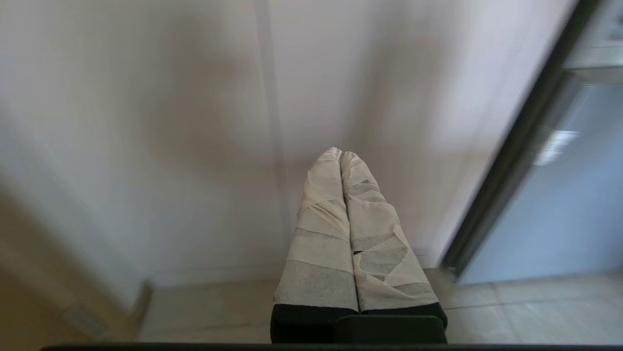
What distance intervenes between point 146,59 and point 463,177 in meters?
0.767

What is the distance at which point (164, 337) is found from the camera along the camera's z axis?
0.961 meters

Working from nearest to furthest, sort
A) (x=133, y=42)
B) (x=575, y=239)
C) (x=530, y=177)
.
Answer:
1. (x=133, y=42)
2. (x=530, y=177)
3. (x=575, y=239)

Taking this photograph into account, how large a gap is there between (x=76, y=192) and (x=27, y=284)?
0.216m

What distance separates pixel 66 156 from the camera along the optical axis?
0.657m

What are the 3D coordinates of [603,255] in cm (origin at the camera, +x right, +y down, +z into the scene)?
(98.0, 26.0, 104.5)

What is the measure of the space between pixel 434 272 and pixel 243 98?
0.915 metres

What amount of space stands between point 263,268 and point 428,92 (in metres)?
0.741

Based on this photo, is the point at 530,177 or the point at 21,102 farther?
the point at 530,177

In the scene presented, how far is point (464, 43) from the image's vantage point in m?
0.581

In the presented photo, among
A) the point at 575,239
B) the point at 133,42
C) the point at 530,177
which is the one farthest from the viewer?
the point at 575,239

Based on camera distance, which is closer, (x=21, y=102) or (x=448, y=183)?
(x=21, y=102)

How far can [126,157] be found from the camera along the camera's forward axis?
2.227 feet

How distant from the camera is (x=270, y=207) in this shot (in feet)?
2.768

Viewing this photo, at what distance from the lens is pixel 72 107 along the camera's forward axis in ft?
1.918

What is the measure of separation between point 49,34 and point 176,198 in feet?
1.312

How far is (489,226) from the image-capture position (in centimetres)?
87.5

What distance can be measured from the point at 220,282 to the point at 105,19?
846 millimetres

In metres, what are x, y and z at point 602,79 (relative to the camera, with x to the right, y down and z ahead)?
(0.552, -0.184, 0.594)

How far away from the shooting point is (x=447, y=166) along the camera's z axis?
0.798 meters

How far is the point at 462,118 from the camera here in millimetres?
700

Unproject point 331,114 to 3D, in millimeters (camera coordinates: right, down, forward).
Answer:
(44, -131, 660)

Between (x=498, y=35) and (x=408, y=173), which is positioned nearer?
(x=498, y=35)
